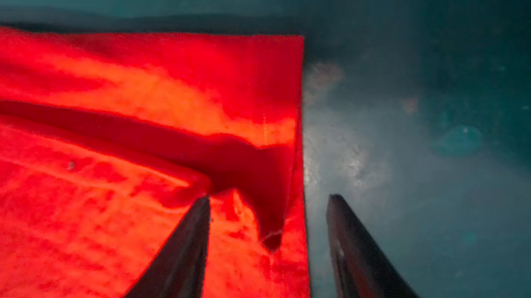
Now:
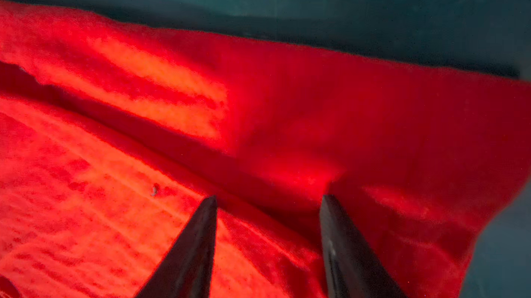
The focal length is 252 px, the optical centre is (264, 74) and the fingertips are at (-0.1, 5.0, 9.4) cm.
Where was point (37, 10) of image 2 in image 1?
out of view
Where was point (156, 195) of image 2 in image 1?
[73, 169]
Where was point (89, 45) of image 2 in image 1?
[3, 53]
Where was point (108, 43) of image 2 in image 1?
[20, 49]
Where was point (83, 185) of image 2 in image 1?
[3, 199]
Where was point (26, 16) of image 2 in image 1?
out of view
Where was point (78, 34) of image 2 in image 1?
out of view
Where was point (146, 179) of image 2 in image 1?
[64, 157]
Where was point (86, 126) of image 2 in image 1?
[2, 121]
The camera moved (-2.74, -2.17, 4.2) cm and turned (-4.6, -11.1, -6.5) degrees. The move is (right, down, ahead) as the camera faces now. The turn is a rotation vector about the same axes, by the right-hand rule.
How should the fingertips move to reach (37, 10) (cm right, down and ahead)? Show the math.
Match in image 1: out of view, so can't triangulate
Estimated depth ≈ 11.1 cm
Right of the camera = (x − centre x) × depth ÷ focal length = (37 − 264) × 11.1 ÷ 252 = -10.0 cm
Down from the camera = (y − centre y) × depth ÷ focal length = (10 − 74) × 11.1 ÷ 252 = -2.8 cm
Offset = (right, down, depth) − fingertips = (-10.0, -2.8, 11.1) − (-0.1, 5.0, 9.4) = (-9.9, -7.8, 1.7) cm
Between the fingers? no
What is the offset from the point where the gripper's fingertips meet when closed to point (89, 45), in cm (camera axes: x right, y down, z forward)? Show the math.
Match in image 1: (3, 53)
Lens distortion: small
Corrected for the turn = (3, 53) rotated by (4.6, 11.1, 6.5) degrees = (90, 14)
Parallax in y = 14 − 45 = -31 px
Pixels from centre = 14 − 74 = -60 px
Depth = (focal length × move down − pixels from centre × move ahead) ÷ parallax = (252 × (-2.17) − (-60) × 4.2) ÷ (-31) = (-546.84 − (-252)) ÷ (-31) = -294.84 ÷ (-31) = 9.5 cm
Right of the camera = (x − centre x) × depth ÷ focal length = (89 − 264) × 9.5 ÷ 252 = -6.6 cm
Down from the camera = (y − centre y) × depth ÷ focal length = (45 − 74) × 9.5 ÷ 252 = -1.1 cm
Offset = (right, down, depth) − fingertips = (-6.6, -1.1, 9.5) − (-0.1, 5.0, 9.4) = (-6.5, -6.1, 0.1) cm
Between the fingers? no
